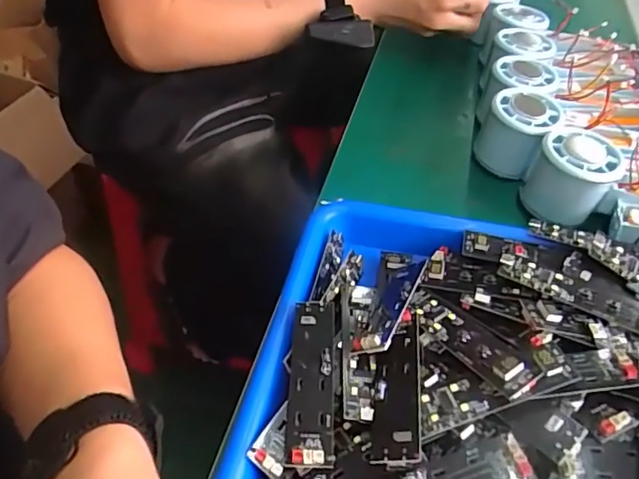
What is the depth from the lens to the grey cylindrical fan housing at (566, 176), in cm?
40.3
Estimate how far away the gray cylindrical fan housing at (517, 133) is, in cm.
44.8
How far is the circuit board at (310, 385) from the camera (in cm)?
29.1
